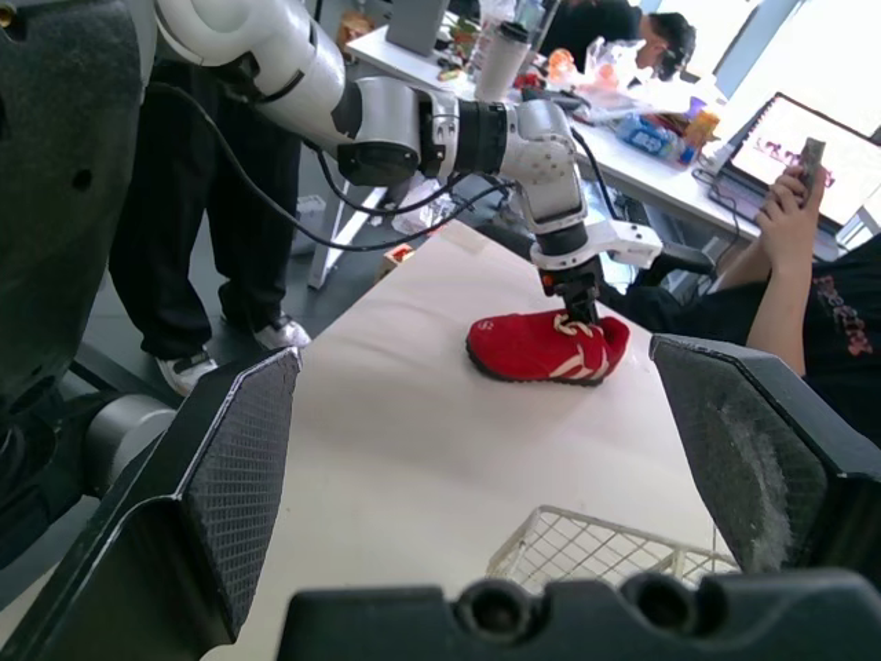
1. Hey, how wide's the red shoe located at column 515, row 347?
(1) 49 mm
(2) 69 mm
2
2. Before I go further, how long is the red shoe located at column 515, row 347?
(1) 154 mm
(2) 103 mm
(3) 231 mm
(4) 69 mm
1
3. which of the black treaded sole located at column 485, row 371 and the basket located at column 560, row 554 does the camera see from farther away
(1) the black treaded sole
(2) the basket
1
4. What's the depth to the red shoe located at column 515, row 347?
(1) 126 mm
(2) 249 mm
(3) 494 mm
3
